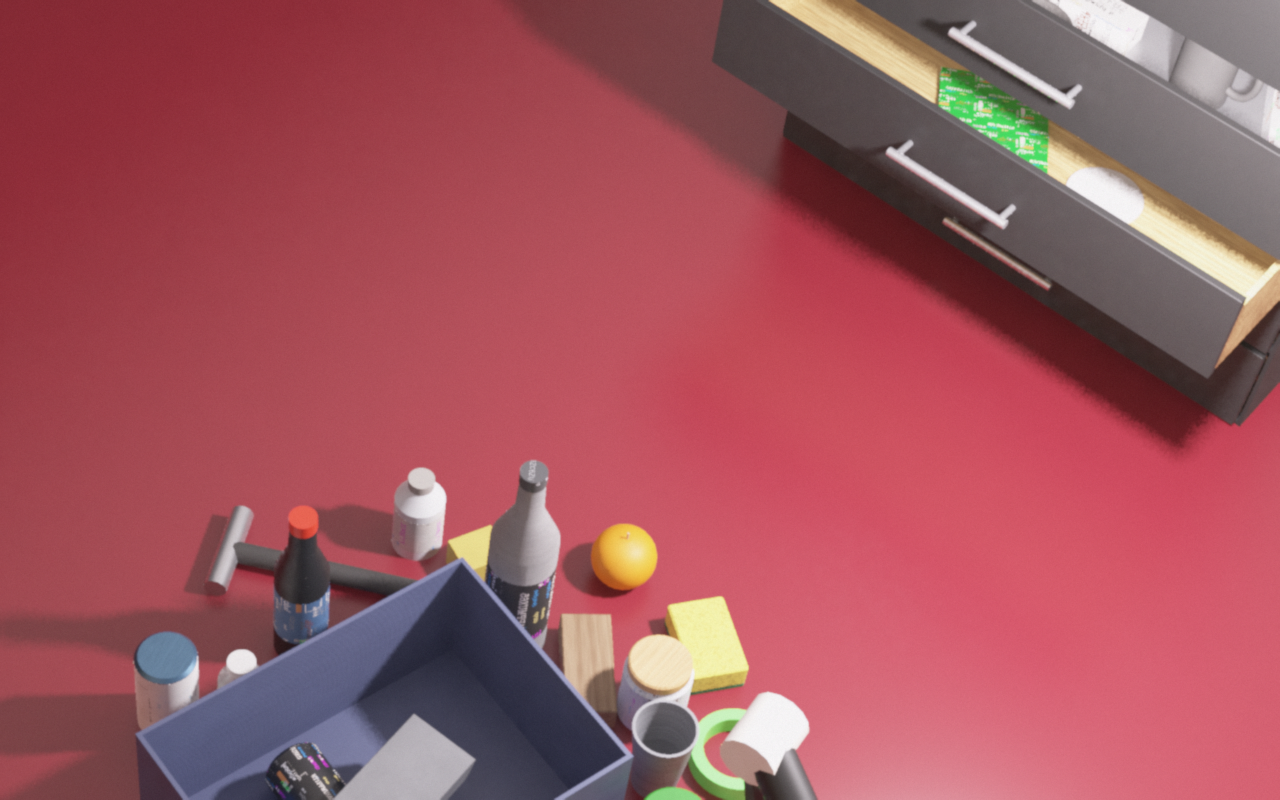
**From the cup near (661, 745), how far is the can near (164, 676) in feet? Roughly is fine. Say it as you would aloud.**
Two feet.

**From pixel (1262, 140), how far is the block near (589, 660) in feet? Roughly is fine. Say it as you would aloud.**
Three feet.

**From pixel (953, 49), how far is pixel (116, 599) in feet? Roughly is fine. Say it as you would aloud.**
Four feet.

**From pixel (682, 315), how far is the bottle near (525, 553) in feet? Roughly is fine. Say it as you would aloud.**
Two feet.

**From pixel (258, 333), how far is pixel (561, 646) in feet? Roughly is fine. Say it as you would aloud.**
Two feet.

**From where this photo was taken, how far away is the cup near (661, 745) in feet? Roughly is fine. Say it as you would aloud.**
Nine feet.

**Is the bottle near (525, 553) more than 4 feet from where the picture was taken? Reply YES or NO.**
YES.

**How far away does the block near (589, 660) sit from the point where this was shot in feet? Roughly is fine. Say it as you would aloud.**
Nine feet.

